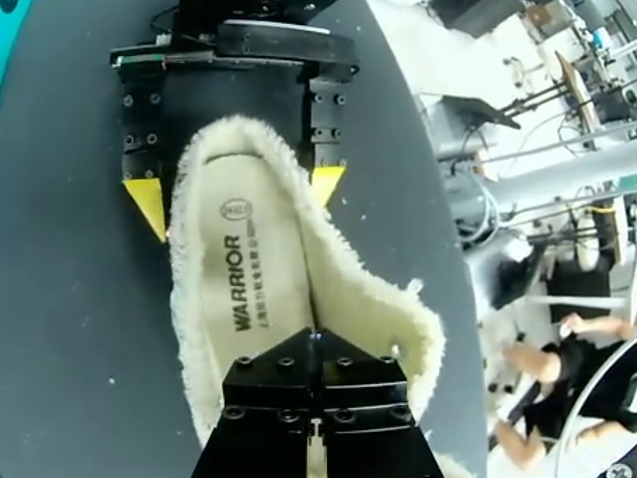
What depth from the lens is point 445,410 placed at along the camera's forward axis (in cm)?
23.0

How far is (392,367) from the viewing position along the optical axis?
86mm

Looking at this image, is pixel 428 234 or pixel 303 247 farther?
pixel 428 234

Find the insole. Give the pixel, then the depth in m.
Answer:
(257, 289), 0.155 m

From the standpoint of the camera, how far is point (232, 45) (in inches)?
4.49

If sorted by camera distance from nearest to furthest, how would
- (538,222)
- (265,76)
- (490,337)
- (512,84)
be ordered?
(265,76) → (490,337) → (538,222) → (512,84)

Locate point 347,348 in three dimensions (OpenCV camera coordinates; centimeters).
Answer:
(1.0, 3.9, 10.1)

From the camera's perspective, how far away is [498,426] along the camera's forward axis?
3.532 ft

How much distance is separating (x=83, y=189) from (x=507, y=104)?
2.44m

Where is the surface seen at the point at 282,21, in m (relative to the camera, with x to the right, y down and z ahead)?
(-0.019, -0.113, 0.123)

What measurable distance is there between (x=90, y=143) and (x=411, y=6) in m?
2.12

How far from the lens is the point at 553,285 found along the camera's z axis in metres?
1.58

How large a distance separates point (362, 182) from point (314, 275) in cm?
9.3

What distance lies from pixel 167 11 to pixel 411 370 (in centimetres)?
29.4

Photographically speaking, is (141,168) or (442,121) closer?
(141,168)

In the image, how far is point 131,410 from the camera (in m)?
0.14

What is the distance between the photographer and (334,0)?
10.3cm

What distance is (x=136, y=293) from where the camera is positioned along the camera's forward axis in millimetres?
149
